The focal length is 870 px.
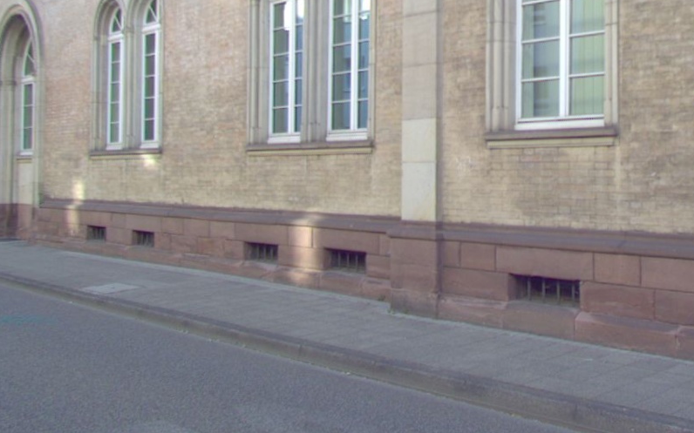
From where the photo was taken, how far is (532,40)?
8.05m

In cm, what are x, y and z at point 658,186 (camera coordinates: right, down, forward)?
(252, -22, 677)

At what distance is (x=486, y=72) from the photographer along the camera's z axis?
27.0 feet

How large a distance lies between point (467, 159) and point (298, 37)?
4.38 meters

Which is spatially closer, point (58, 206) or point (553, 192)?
point (553, 192)

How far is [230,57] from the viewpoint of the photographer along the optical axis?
1269cm

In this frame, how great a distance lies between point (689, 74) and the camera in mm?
6523

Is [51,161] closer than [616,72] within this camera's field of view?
No

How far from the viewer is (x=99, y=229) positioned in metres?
16.1

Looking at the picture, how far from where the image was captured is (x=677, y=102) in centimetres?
661

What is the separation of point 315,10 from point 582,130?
4.85m

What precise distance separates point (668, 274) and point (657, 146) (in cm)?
100

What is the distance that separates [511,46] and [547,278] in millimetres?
2221

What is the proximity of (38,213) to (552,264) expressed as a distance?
1335cm

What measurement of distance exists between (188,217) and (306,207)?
113 inches

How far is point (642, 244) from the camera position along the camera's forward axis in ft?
22.6

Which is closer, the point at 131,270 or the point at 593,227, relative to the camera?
the point at 593,227

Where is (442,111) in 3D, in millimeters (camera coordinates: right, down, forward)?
(977, -1037, 8762)

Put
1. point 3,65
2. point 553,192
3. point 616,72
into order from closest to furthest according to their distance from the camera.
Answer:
point 616,72, point 553,192, point 3,65

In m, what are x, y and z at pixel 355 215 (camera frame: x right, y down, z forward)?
(0.12, -0.01, 10.46)

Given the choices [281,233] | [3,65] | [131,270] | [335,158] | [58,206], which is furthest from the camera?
[3,65]

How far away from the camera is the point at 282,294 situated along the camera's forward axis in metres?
10.8

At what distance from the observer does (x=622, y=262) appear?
6982mm
